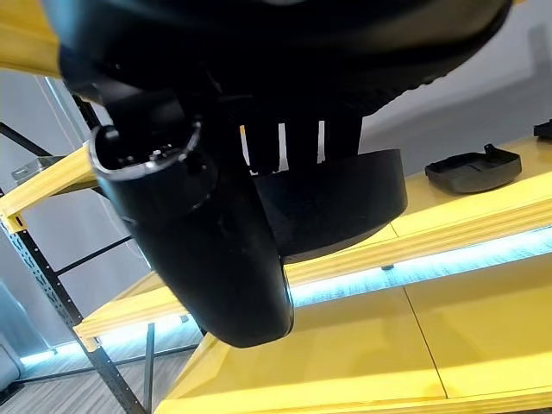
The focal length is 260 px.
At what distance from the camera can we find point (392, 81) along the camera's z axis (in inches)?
2.31

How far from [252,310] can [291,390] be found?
644 mm

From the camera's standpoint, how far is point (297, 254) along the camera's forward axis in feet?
0.281

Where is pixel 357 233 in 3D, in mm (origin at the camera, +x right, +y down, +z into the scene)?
(28, 6, 89)

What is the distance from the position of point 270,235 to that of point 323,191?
1.08 inches

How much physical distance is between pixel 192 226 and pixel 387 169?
7.5 centimetres

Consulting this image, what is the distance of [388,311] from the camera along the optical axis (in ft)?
2.308

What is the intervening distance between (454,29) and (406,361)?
0.652 metres

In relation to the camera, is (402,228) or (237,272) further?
(402,228)

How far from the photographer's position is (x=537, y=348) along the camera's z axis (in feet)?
1.483

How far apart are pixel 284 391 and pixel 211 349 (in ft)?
1.121

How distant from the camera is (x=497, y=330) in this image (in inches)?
20.59

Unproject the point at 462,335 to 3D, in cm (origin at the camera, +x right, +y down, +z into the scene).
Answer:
(39.7, 25.7, 54.7)

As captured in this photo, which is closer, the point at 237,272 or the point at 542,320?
the point at 237,272

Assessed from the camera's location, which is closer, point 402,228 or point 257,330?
point 257,330

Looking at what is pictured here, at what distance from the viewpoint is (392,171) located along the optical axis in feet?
0.322

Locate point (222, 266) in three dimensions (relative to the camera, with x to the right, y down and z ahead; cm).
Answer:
(-1.2, 1.2, 6.1)

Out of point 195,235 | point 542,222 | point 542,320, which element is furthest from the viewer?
point 542,320

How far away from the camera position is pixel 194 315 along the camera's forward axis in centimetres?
7.0

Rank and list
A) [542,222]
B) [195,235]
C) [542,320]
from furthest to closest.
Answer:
[542,320]
[542,222]
[195,235]

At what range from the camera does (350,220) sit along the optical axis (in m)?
0.089

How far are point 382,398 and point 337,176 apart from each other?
0.580 meters

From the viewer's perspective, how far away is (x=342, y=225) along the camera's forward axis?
3.47 inches
